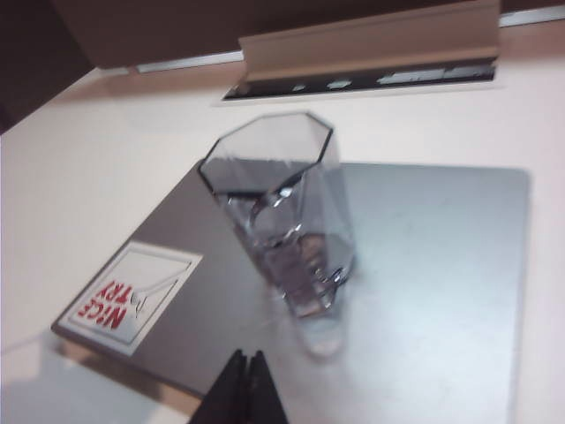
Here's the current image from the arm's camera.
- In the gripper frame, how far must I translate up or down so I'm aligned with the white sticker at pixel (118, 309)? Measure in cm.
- Down: 14.9 centimeters
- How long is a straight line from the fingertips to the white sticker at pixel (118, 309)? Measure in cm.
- Approximately 25.5 centimeters
